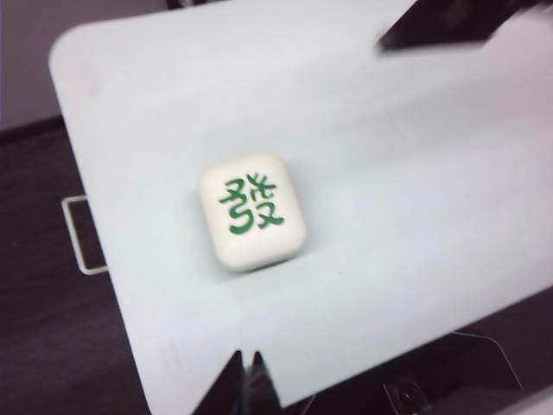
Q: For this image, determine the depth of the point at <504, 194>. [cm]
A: 42.9 centimetres.
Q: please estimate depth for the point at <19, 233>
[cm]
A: I'd estimate 105.3 centimetres.
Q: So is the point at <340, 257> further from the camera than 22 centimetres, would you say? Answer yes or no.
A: Yes
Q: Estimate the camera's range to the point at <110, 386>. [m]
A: Maybe 0.955 metres.
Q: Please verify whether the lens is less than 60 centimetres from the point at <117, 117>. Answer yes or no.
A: Yes
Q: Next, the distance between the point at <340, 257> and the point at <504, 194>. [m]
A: About 0.196 metres.
